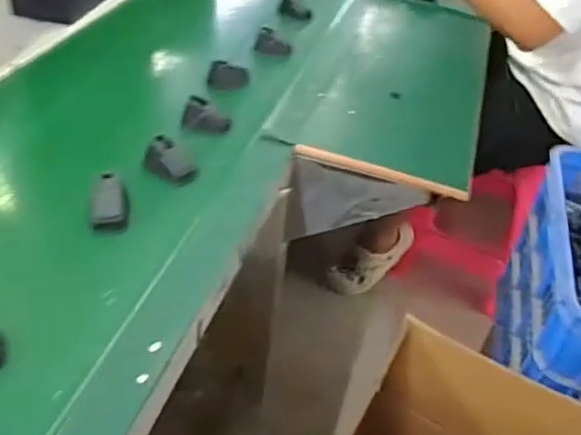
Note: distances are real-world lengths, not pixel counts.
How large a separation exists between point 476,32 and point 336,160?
553 mm

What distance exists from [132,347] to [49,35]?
677 millimetres

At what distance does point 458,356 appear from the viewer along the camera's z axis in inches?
32.89

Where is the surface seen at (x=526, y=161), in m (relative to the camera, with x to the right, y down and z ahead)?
(0.503, -0.119, 1.286)

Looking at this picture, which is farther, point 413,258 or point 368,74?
point 413,258

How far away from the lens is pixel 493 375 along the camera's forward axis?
84.0cm

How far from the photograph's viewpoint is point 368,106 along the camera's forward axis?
963mm

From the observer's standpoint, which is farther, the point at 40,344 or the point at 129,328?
the point at 40,344

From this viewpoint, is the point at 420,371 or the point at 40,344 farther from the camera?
the point at 40,344

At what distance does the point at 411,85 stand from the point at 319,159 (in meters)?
0.31

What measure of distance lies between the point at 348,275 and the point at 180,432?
598mm

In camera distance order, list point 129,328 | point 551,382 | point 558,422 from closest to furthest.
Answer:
point 129,328 → point 551,382 → point 558,422

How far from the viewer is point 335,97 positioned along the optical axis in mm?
966

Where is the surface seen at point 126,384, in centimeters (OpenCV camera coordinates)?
(-14.4, 14.7, 53.0)

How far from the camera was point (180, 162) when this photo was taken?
74.2 centimetres

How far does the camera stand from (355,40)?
4.005 feet

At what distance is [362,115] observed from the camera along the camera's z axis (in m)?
0.94

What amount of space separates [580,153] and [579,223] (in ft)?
0.46

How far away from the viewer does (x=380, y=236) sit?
1577mm

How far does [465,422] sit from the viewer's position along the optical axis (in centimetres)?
91.6

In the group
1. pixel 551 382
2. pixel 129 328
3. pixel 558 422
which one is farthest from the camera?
pixel 558 422

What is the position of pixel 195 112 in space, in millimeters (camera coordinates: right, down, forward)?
(-131, -145, 838)

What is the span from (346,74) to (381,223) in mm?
566
